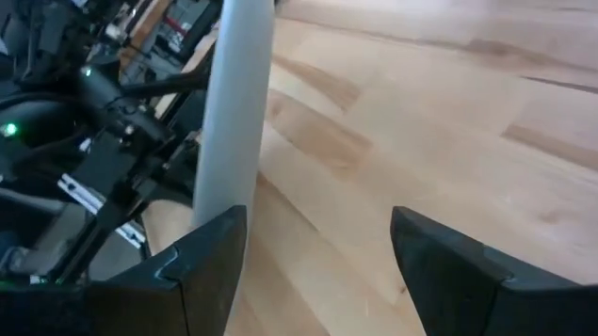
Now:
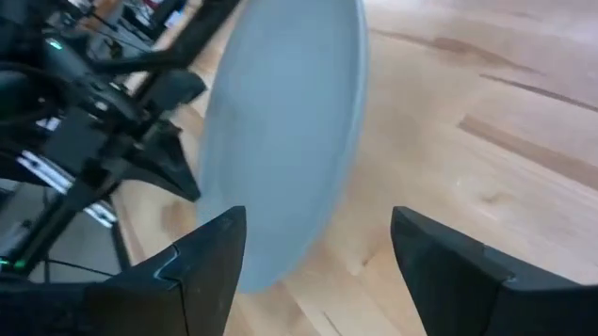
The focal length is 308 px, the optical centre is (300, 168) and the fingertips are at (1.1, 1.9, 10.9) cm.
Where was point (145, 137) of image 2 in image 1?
[172, 158]
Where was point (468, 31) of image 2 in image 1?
[507, 31]
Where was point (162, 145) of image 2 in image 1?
[188, 164]
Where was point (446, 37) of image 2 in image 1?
[482, 39]
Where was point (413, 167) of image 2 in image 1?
[455, 182]
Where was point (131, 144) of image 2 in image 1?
[159, 165]
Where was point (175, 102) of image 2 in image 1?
[199, 121]
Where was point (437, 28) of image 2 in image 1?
[470, 31]
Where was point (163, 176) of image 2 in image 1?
[189, 195]
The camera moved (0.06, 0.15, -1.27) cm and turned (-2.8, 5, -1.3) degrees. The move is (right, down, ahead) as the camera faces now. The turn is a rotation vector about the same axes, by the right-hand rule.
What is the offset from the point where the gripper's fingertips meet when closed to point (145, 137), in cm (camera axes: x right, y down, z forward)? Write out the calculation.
Same point in image 1: (172, 158)
Lens distortion: small
Corrected for the turn = (172, 158) rotated by (2.8, -5, 1.3) degrees = (139, 139)
Parallax in x = 139 - 145 = -6 px, too small to triangulate
Depth by eye: about 29.6 cm
Right of the camera = (x - centre x) * depth / focal length = (145 - 300) * 29.6 / 308 = -14.9 cm
Down from the camera = (y - centre y) * depth / focal length = (137 - 168) * 29.6 / 308 = -3.0 cm
Offset = (right, down, depth) - fingertips = (-14.9, -3.0, 29.6) - (1.1, 1.9, 10.9) = (-16.0, -4.9, 18.7) cm
Is that point where the fingertips would close? no
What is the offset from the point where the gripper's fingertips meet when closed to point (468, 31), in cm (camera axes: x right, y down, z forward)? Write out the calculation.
Same point in image 1: (507, 31)
Lens distortion: small
Corrected for the turn = (507, 31) rotated by (2.8, -5, 1.3) degrees = (477, 25)
Parallax in x = 477 - 468 = 9 px, too small to triangulate
Depth by eye: about 24.6 cm
Right of the camera: about 13.6 cm
Down from the camera: about -11.0 cm
Offset = (right, down, depth) - fingertips = (13.6, -11.0, 24.6) - (1.1, 1.9, 10.9) = (12.5, -12.9, 13.7) cm
Is that point where the fingertips would close? no
